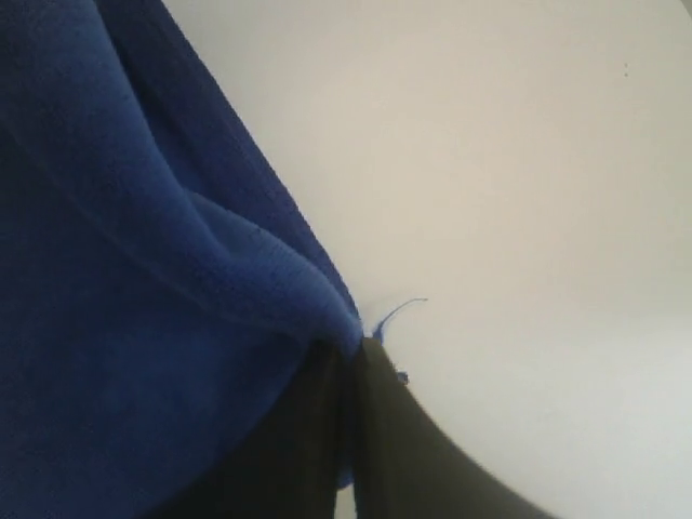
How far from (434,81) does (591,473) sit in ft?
0.63

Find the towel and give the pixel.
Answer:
(130, 271)

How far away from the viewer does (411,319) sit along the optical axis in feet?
0.71

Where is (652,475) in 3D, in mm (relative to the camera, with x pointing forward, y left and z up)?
(255, -146, -113)

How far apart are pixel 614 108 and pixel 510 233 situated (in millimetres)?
114

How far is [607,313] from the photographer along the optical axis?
26.5cm

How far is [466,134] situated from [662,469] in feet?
0.61

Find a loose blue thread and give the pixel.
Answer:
(380, 329)

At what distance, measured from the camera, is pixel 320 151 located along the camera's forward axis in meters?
0.22

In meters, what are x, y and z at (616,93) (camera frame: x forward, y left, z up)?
(0.305, -0.155, 0.082)

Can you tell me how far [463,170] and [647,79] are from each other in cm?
15.9

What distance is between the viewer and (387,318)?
0.21 metres

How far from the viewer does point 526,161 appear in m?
0.26

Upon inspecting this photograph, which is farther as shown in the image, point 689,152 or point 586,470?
point 689,152

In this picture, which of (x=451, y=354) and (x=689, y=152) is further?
(x=689, y=152)

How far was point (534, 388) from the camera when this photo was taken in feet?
0.78

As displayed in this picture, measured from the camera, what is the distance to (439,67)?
253mm

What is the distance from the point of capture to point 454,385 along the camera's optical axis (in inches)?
8.66

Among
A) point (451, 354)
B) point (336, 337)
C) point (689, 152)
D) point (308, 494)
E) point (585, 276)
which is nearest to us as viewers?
point (308, 494)
